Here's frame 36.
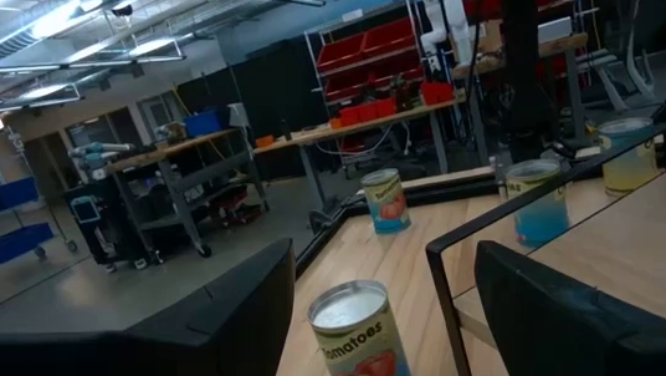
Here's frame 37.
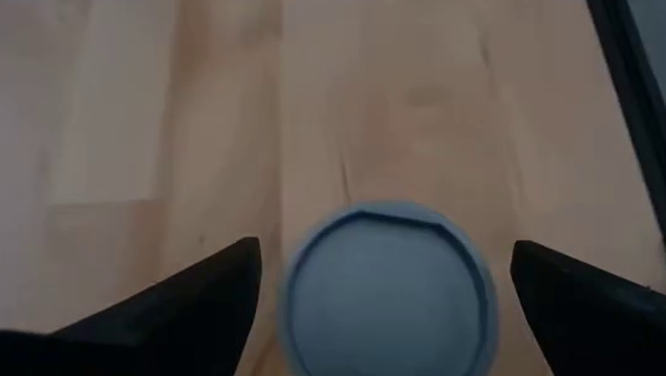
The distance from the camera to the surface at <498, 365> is 0.14 m.
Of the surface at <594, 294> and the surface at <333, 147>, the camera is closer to the surface at <594, 294>.
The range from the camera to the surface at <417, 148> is 0.17 m.
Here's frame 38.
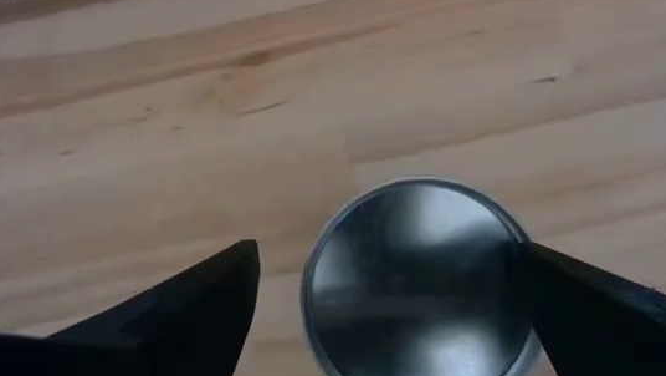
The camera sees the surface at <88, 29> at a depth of 0.23 m.
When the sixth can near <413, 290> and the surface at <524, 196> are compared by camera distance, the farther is the surface at <524, 196>.
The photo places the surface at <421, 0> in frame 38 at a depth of 0.21 m.
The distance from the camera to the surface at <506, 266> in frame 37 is 0.16 m.
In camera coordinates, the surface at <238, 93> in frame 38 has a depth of 0.22 m.
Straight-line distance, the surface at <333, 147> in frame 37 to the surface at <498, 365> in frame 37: 0.11 m.
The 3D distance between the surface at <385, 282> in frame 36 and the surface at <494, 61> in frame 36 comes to 2.36 m.
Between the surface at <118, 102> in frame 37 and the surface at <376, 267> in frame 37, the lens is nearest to the surface at <376, 267> in frame 37.
